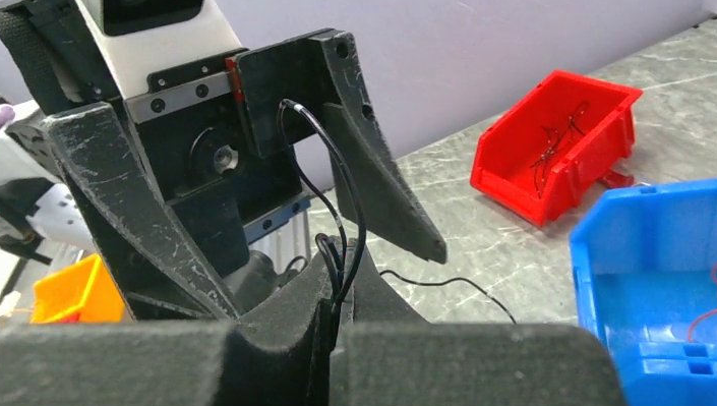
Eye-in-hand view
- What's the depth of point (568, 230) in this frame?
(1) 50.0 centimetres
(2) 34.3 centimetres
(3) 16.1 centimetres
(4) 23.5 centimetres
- 1
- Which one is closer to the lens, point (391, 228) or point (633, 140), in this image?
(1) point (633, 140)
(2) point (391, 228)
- 2
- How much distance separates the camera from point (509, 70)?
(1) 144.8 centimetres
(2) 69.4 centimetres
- 2
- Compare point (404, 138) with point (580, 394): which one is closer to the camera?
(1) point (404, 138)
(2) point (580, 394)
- 2
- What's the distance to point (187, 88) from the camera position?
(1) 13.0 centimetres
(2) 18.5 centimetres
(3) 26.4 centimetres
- 2
